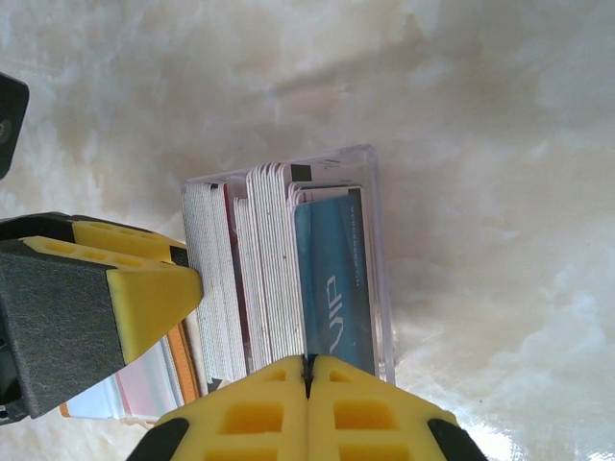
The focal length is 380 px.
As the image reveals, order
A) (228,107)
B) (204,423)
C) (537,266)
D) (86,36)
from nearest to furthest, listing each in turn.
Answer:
(204,423), (537,266), (228,107), (86,36)

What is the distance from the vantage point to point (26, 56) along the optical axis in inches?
11.69

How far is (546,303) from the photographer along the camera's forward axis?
0.151 metres

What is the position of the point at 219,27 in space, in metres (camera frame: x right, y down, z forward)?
(-0.049, -0.115, 0.207)

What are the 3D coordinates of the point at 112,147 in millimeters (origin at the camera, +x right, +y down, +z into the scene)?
(-136, -61, 262)

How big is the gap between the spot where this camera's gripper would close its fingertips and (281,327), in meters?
0.036

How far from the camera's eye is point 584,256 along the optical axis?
143 millimetres

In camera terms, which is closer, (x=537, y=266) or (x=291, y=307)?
(x=291, y=307)

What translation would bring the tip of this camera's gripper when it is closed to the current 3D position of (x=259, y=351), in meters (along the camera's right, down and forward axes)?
(-0.018, 0.007, 0.043)

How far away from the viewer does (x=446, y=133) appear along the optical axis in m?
0.160

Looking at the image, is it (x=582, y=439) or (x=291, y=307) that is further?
(x=582, y=439)

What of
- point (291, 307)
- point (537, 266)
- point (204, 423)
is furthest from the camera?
point (537, 266)

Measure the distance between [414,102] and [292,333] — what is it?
0.366ft

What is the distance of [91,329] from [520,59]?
0.610 ft

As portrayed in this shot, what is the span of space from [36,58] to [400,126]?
295mm

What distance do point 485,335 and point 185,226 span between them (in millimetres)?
137

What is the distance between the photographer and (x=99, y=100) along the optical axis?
26.3cm

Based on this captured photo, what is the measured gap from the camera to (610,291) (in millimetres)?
140

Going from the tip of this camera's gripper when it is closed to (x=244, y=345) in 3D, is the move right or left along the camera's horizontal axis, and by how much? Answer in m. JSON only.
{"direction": "left", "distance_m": 0.026}

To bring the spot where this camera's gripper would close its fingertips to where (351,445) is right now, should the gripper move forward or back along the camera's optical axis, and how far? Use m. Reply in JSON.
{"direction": "back", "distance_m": 0.036}

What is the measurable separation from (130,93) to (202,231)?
0.149 meters

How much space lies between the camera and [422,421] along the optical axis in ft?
0.203

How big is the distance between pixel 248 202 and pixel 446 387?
0.412 feet

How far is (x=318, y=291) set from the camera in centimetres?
12.3

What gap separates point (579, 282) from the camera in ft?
0.474

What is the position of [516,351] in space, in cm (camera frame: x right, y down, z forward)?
(8.8, 4.9, 15.8)

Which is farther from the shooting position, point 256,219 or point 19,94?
point 19,94
